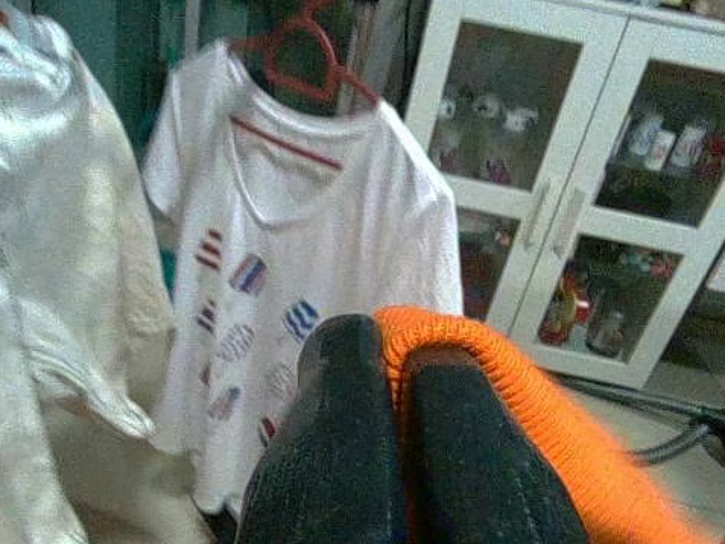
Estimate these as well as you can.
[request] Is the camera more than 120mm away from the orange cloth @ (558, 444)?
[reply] No
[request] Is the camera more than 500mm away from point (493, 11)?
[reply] Yes
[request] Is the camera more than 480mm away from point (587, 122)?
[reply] Yes
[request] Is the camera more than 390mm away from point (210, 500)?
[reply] Yes
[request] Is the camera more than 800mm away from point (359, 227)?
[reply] No
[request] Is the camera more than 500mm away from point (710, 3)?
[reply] Yes
